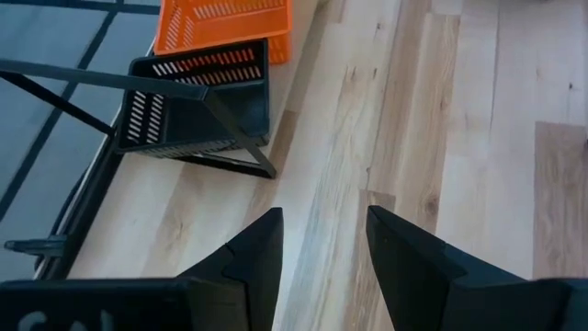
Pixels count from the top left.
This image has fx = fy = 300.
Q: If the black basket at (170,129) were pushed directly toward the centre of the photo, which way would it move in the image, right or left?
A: right
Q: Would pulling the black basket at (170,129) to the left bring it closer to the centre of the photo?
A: no
